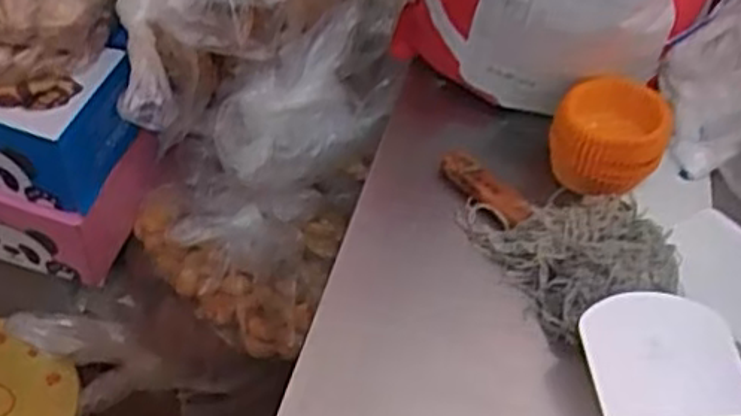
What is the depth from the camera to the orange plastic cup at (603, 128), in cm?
70.9
